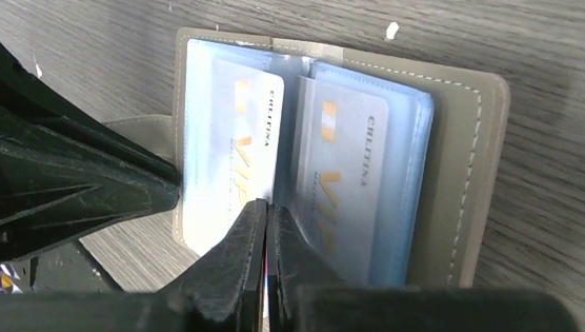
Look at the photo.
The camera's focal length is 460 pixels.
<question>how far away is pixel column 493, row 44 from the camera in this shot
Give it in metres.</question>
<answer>The camera is 0.120 m from pixel column 493, row 44.</answer>
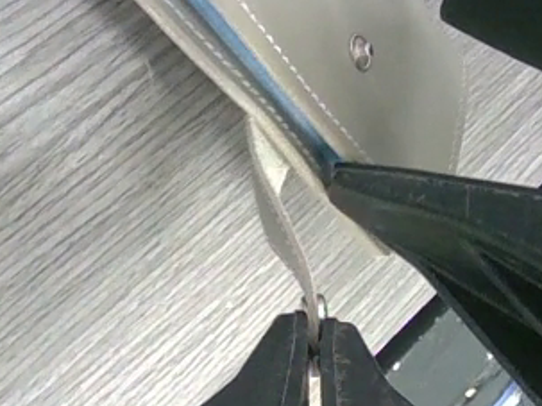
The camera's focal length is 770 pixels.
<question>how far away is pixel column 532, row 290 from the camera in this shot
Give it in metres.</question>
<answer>The camera is 0.154 m from pixel column 532, row 290.</answer>
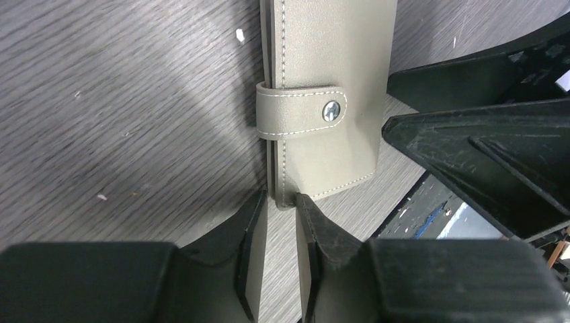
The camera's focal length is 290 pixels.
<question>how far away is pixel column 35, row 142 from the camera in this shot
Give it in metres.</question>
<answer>The camera is 0.088 m from pixel column 35, row 142.</answer>
